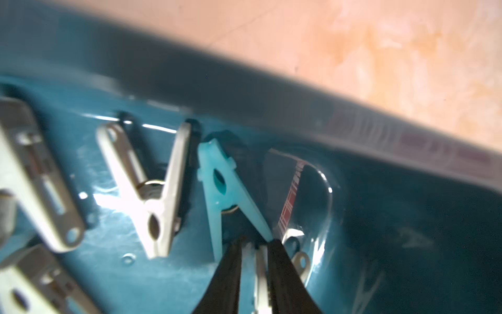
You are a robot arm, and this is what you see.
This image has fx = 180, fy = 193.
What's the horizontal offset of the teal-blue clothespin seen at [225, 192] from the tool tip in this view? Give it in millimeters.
12 mm to the left
